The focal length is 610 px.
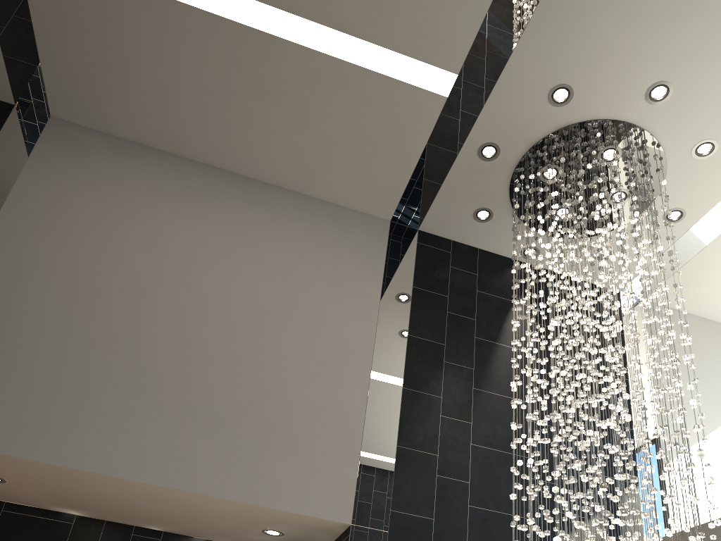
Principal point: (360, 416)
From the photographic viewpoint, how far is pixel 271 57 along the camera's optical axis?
4.69 metres

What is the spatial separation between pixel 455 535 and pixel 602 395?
158cm

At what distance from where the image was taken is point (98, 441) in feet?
14.3

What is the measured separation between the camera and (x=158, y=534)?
5441 mm

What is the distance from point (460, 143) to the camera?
5.17m

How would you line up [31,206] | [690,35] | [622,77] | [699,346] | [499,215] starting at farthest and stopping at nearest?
[699,346] > [499,215] > [31,206] > [622,77] > [690,35]

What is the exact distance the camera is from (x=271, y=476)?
4601mm

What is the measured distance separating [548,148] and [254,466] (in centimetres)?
359

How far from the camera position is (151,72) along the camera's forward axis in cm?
493

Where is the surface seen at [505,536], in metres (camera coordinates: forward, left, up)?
(4.95, -1.18, -0.98)

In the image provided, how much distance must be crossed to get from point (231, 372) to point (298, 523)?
4.31 ft

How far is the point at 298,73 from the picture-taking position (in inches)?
189

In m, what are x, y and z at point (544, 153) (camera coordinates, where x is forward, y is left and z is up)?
(4.97, -1.51, 2.15)

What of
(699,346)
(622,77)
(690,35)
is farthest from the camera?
(699,346)

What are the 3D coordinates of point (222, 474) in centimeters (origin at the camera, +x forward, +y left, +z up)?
(450, 102, -43)

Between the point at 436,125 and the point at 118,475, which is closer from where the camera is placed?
the point at 118,475

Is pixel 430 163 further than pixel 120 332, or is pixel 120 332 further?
pixel 430 163

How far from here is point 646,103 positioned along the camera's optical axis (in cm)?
467

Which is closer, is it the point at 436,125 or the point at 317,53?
the point at 317,53

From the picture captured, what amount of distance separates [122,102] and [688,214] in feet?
16.8

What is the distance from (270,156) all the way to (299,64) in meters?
0.95

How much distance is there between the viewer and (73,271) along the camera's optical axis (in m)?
4.85

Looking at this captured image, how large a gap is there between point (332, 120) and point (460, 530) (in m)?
3.57
